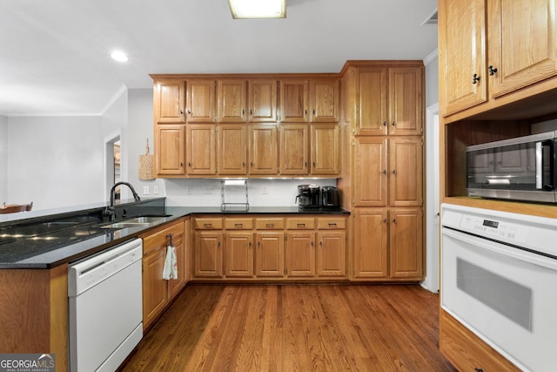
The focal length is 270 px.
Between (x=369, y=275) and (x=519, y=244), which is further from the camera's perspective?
(x=369, y=275)

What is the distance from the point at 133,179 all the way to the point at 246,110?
1.88 metres

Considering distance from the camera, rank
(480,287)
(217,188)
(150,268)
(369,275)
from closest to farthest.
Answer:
(480,287) → (150,268) → (369,275) → (217,188)

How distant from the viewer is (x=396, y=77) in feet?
10.2

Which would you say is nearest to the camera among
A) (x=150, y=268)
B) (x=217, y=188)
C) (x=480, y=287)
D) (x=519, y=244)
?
(x=519, y=244)

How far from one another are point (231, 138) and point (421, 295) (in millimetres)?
2816

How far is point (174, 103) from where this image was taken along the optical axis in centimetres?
342

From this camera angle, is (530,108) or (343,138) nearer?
(530,108)

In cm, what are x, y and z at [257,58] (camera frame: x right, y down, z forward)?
(-24, -140, 298)

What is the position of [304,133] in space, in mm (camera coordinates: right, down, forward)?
(325, -660, 3410)

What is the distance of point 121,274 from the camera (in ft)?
5.50

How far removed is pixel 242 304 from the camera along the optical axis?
2.70 m

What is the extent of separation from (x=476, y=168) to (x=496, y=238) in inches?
18.7

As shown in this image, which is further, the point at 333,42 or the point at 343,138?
the point at 343,138

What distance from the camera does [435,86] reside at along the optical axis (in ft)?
9.52

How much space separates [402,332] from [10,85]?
5.81m

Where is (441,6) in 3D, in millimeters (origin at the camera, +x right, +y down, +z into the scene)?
(1058, -1162, 1749)

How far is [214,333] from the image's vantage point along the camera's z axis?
2178mm

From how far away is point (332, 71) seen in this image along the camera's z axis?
332 cm

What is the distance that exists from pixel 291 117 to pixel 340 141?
27.1 inches

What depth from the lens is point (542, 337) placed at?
1.06m

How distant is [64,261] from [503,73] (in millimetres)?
2256

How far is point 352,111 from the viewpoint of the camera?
312 centimetres
